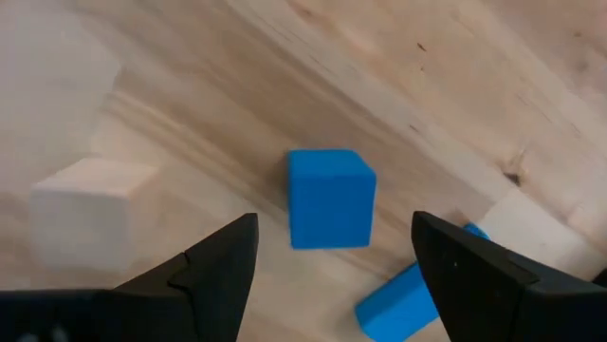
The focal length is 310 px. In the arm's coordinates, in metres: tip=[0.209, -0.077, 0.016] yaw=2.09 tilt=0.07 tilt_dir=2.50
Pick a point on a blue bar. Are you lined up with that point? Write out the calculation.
Blue bar: at (412, 294)
Going straight down, the gripper lands at: (337, 221)
Offset right in the picture ≈ 0.042 m
Offset up in the picture ≈ -0.053 m
Picture right, in the arm's axes = (cos(yaw), sin(yaw)) = (cos(2.09), sin(2.09)) = (-0.496, 0.868)
Picture up, in the arm's axes = (-sin(yaw), cos(yaw)) = (-0.868, -0.496)
Move = offset right × picture right + offset up × picture up = 0.042 × (-0.496, 0.868) + (-0.053) × (-0.868, -0.496) = (0.025, 0.063) m
New position = tip + move = (0.209, -0.077) + (0.025, 0.063) = (0.234, -0.014) m
Distance to move = √(0.025² + 0.063²) = 0.068 m
Lined up (within 0.02 m)? 0.068 ≥ 0.02, so no
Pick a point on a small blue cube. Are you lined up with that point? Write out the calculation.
Small blue cube: at (330, 198)
Going straight down, the gripper lands at: (337, 221)
Offset right in the picture ≈ -0.003 m
Offset up in the picture ≈ 0.009 m
Picture right, in the arm's axes = (cos(yaw), sin(yaw)) = (cos(2.09), sin(2.09)) = (-0.496, 0.868)
Picture up, in the arm's axes = (-sin(yaw), cos(yaw)) = (-0.868, -0.496)
Move = offset right × picture right + offset up × picture up = -0.003 × (-0.496, 0.868) + 0.009 × (-0.868, -0.496) = (-0.006, -0.007) m
New position = tip + move = (0.209, -0.077) + (-0.006, -0.007) = (0.203, -0.084) m
Distance to move = √((-0.006)² + (-0.007)²) = 0.009 m
Lined up (within 0.02 m)? 0.009 < 0.02, so yes
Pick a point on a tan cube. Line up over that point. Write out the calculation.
Tan cube: at (90, 214)
Going straight down, the gripper lands at: (337, 221)
Offset right in the picture ≈ -0.082 m
Offset up in the picture ≈ 0.006 m
Picture right, in the arm's axes = (cos(yaw), sin(yaw)) = (cos(2.09), sin(2.09)) = (-0.496, 0.868)
Picture up, in the arm's axes = (-sin(yaw), cos(yaw)) = (-0.868, -0.496)
Move = offset right × picture right + offset up × picture up = -0.082 × (-0.496, 0.868) + 0.006 × (-0.868, -0.496) = (0.035, -0.074) m
New position = tip + move = (0.209, -0.077) + (0.035, -0.074) = (0.244, -0.151) m
Distance to move = √(0.035² + (-0.074)²) = 0.082 m
Lined up to begin with (within 0.02 m)? 0.082 ≥ 0.02, so no
